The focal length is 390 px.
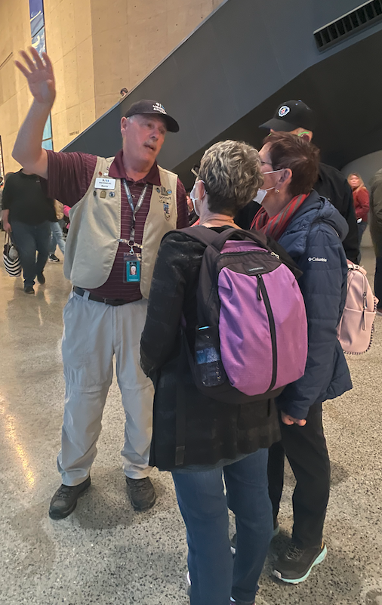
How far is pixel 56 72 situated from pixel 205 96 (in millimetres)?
7817

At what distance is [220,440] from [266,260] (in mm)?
510

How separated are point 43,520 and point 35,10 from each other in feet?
53.8

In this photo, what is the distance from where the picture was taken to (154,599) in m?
1.44

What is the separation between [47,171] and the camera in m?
1.60

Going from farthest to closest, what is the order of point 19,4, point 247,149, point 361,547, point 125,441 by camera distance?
point 19,4, point 125,441, point 361,547, point 247,149

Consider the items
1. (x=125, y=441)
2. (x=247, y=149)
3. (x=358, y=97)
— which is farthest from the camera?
(x=358, y=97)

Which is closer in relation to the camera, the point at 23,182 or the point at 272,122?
the point at 272,122

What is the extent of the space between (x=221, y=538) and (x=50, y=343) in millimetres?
3251

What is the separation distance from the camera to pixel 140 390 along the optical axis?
187 cm

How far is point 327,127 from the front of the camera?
6.97 metres

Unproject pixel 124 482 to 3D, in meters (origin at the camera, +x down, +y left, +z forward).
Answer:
(0.96, 0.35, 2.07)

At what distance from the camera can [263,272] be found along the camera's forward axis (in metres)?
1.01

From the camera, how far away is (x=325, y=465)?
145cm

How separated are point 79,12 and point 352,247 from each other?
41.1 feet

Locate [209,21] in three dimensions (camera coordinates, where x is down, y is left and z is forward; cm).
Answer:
(-474, -31, 654)

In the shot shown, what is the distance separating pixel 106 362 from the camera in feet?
5.97

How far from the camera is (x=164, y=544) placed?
1684mm

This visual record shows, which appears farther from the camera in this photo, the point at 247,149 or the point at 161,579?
the point at 161,579

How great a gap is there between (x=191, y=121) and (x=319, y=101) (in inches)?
94.3

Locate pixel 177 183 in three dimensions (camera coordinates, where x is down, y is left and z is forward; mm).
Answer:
(-586, 69, 1903)

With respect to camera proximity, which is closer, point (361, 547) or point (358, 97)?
point (361, 547)

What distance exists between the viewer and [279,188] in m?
1.33
